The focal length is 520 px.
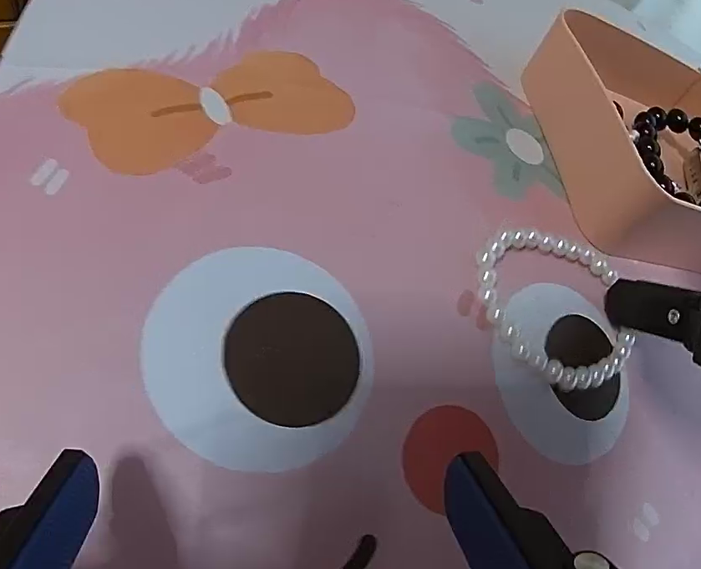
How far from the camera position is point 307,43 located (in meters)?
0.213

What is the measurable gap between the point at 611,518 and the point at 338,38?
0.229m

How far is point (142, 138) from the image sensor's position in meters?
0.166

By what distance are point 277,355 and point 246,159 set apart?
0.236ft

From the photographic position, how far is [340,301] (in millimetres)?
161

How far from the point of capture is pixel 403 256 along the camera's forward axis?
175mm

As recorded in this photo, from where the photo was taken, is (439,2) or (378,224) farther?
(439,2)

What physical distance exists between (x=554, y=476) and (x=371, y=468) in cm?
6.7

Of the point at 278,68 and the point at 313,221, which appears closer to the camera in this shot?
the point at 313,221

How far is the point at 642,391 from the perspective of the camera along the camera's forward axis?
186 mm

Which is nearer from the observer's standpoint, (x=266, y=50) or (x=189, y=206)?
(x=189, y=206)

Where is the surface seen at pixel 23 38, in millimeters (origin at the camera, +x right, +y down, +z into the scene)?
(-136, -113, 173)

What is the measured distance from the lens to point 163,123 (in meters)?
0.171

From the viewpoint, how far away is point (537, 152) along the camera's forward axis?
227 mm

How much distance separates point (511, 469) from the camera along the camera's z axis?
153mm

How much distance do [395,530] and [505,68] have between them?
231 mm

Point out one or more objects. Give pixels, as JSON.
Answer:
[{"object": "pearl bracelet", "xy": [545, 308]}]

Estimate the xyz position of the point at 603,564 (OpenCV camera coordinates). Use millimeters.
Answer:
(47, 47, 73)
